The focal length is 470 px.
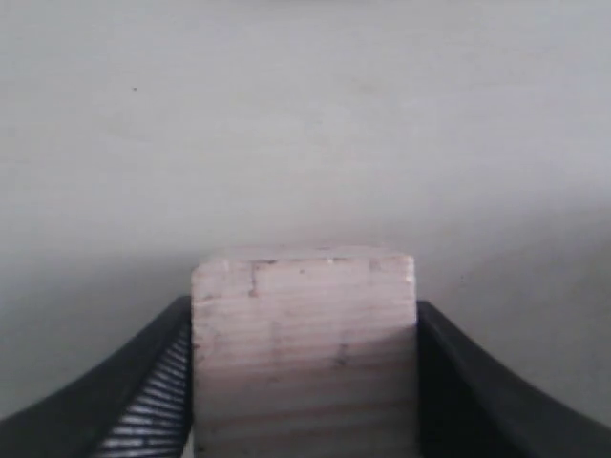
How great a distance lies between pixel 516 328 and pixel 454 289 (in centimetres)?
2.5

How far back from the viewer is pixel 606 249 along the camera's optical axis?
0.535ft

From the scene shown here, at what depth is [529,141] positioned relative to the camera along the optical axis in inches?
6.47

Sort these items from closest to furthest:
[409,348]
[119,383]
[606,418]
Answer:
[119,383] → [409,348] → [606,418]

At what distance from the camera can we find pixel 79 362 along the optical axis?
178mm

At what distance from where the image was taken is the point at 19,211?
0.586 ft

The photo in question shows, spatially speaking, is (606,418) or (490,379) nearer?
(490,379)

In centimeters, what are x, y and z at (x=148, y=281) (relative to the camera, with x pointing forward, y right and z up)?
(17.5, -5.8, -2.8)

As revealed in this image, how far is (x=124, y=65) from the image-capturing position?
0.174 m

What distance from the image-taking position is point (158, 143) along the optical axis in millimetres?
174

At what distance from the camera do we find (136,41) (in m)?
0.174

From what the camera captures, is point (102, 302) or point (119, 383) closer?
point (119, 383)

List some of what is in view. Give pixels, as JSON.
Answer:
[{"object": "grainy cube", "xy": [303, 353]}]

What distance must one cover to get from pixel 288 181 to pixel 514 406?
0.113 metres

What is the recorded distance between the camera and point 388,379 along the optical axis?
99mm

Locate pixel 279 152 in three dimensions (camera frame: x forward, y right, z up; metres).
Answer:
(0.171, -0.009, 0.020)

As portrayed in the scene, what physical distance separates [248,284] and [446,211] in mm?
94

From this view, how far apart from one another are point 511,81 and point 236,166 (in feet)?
0.332
